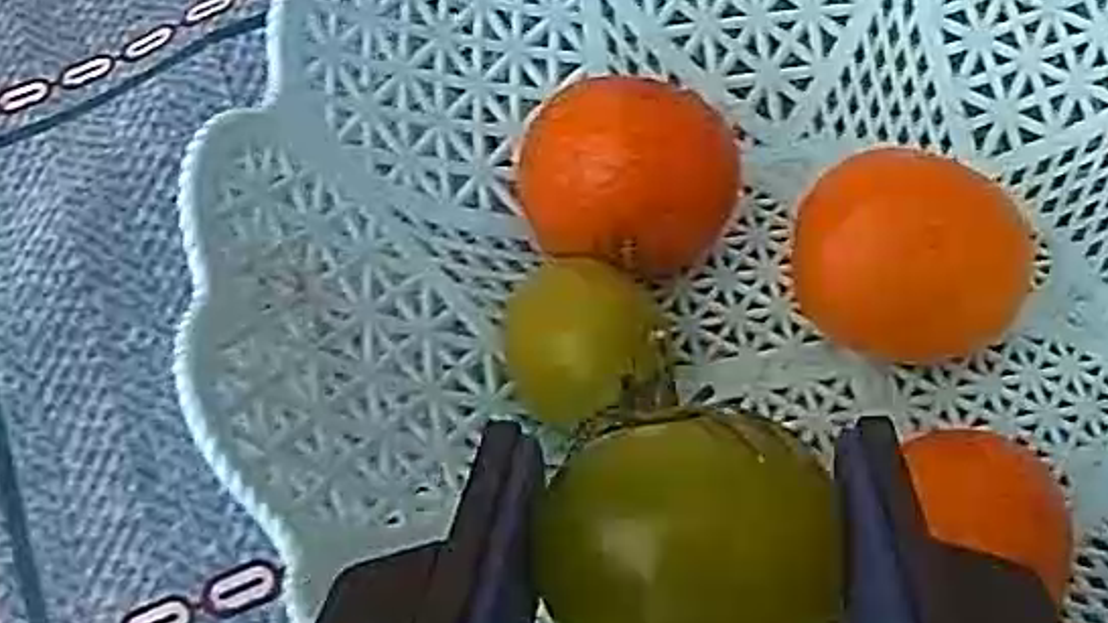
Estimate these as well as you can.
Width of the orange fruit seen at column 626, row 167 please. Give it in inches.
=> The orange fruit seen at column 626, row 167: about 1.5 in.
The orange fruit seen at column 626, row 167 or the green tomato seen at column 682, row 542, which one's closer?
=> the green tomato
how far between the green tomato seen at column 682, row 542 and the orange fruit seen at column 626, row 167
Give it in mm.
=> Close to 105 mm.
